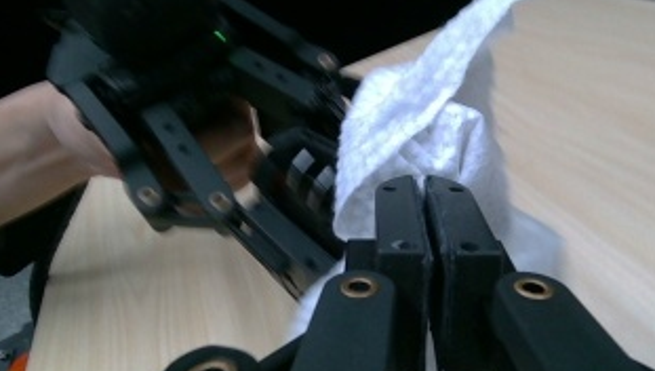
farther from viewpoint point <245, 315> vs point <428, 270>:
point <245, 315>
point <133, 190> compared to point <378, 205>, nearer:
point <378, 205>
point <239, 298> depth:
0.279 meters
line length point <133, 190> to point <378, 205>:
0.095 meters
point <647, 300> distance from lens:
0.196 meters
